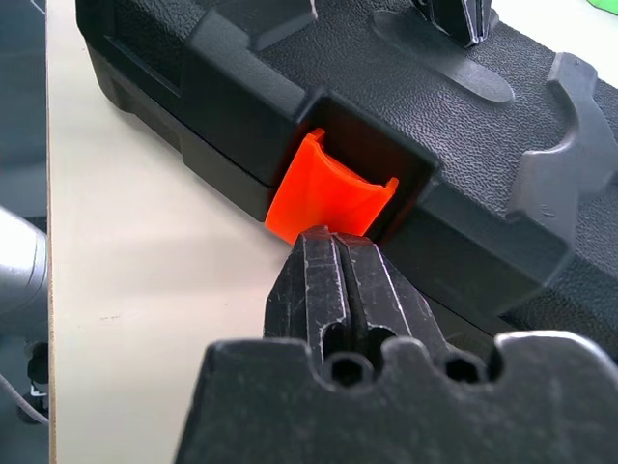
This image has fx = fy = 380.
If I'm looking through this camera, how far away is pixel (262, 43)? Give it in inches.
4.4
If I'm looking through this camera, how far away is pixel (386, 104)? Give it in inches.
4.2
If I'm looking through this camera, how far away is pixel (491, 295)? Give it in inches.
4.0
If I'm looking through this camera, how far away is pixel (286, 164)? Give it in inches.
4.4
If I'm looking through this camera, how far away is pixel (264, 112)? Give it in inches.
4.1
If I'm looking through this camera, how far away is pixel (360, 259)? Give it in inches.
3.1
